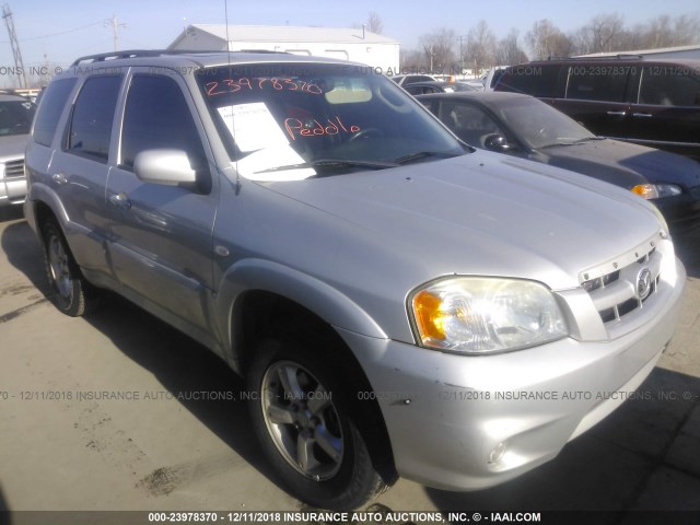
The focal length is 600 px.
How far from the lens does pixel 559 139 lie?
5945mm

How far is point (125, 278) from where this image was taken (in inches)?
140

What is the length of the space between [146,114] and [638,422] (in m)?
3.09

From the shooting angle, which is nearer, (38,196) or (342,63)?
(342,63)

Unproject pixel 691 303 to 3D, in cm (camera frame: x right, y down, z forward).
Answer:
(254, 30, 443)

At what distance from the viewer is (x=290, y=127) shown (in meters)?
2.95

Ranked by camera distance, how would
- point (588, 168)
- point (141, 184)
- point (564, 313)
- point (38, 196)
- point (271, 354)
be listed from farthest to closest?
1. point (588, 168)
2. point (38, 196)
3. point (141, 184)
4. point (271, 354)
5. point (564, 313)

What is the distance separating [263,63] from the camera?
3.24m

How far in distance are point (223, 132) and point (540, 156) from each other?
3.60 metres

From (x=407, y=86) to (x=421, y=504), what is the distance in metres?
13.2

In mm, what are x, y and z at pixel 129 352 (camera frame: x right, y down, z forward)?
(-1528, 626, 4141)

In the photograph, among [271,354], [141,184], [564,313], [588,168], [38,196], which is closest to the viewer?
[564,313]

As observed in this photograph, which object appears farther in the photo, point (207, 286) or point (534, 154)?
point (534, 154)

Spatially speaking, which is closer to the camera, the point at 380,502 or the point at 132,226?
the point at 380,502

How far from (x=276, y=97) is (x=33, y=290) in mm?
3759

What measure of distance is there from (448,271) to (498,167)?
1.35 metres

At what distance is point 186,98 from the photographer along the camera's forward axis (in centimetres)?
296

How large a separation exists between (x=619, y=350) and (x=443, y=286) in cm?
71

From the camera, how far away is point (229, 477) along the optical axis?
2838 millimetres

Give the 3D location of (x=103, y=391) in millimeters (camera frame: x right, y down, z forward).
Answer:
(-1514, 789, 3666)

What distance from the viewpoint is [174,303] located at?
312 centimetres

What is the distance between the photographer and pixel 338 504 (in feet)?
7.91

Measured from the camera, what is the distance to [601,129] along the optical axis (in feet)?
26.2
